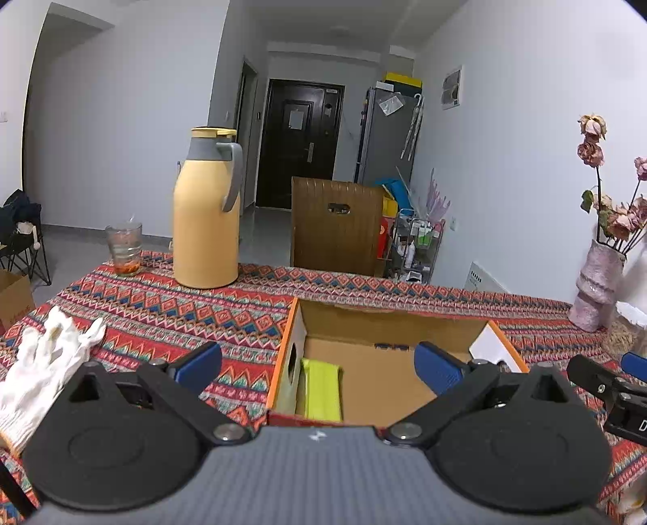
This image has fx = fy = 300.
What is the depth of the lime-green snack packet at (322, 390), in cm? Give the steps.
Physical size ≈ 4.1 cm
Edge pixels: (304, 391), (339, 390)
Apparent size = √((339 - 304)² + (391 - 390)²) = 35 px
Depth = focal length · physical size / apparent size = 300 · 4.1 / 35 = 35.1 cm
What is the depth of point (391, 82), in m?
2.69
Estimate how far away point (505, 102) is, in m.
1.20
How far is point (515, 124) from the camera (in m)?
1.14
